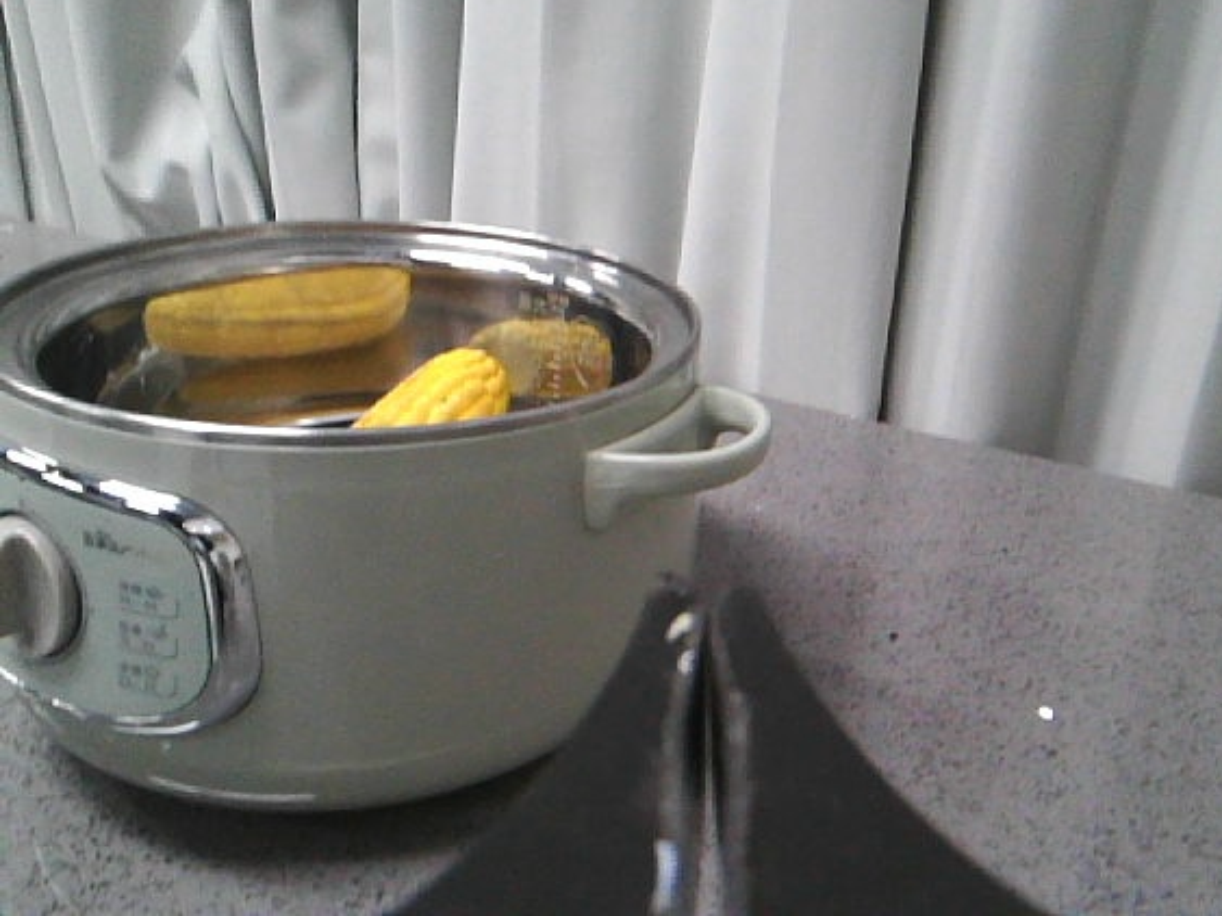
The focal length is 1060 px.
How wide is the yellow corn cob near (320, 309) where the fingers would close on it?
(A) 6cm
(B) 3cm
(B)
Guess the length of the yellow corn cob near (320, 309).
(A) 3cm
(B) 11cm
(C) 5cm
(B)
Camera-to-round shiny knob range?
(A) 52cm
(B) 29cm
(B)
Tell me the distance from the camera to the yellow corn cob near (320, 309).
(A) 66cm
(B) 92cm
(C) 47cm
(C)
